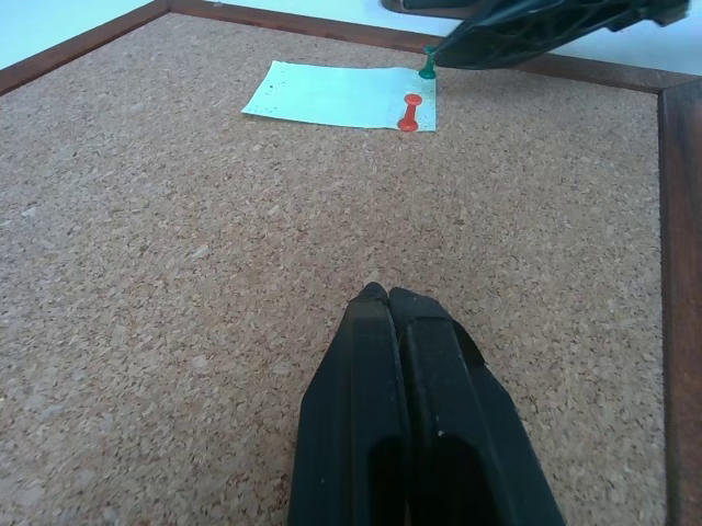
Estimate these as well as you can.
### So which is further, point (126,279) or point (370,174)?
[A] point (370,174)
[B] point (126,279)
A

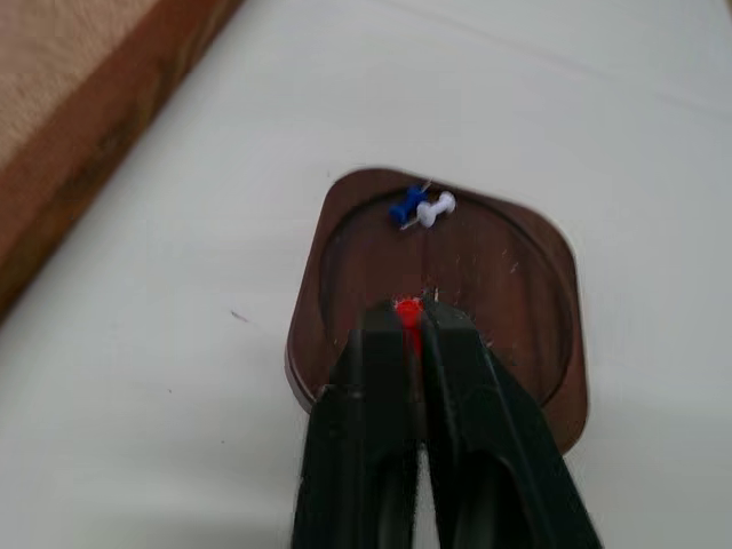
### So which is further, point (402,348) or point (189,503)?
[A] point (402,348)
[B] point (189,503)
B

